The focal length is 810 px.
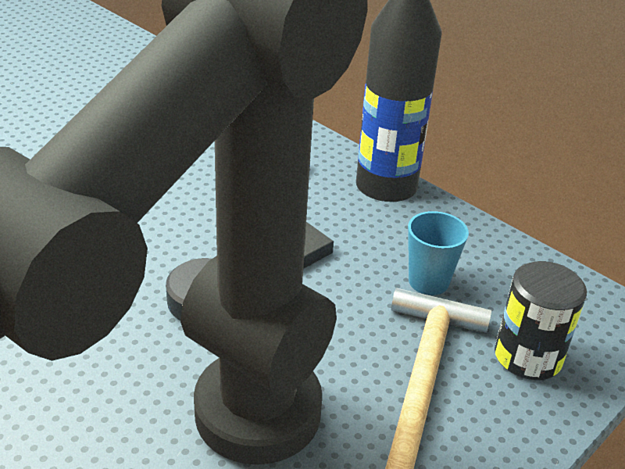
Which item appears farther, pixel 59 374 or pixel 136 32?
pixel 136 32

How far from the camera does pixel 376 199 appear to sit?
1.112 meters

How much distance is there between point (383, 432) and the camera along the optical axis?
79.6cm

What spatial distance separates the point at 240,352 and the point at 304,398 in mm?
124

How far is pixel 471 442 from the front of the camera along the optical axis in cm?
79.1

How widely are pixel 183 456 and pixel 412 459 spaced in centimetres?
21.5

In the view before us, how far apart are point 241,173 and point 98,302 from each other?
161 mm

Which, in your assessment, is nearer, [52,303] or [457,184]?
[52,303]

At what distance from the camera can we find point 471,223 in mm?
1079

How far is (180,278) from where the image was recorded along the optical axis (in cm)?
90.9

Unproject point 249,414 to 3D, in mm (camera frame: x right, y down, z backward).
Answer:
(-58, 168, -751)

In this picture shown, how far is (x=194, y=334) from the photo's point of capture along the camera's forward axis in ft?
2.358

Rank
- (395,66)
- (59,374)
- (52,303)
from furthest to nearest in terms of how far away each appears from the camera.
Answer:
(395,66) → (59,374) → (52,303)

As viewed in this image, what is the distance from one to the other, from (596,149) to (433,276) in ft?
6.305

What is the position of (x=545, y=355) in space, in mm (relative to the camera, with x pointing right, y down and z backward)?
(241, 125, -833)

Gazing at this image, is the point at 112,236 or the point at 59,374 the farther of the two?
the point at 59,374

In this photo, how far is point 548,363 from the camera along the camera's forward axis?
84.2 cm

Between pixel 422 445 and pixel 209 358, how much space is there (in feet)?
0.791

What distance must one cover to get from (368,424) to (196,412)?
17.1cm

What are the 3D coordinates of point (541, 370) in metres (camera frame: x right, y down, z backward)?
(0.240, 0.142, -0.846)

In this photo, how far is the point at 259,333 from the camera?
67.1cm

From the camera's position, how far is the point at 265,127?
56.6 centimetres

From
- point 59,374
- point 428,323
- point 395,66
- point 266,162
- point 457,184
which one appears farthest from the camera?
point 457,184
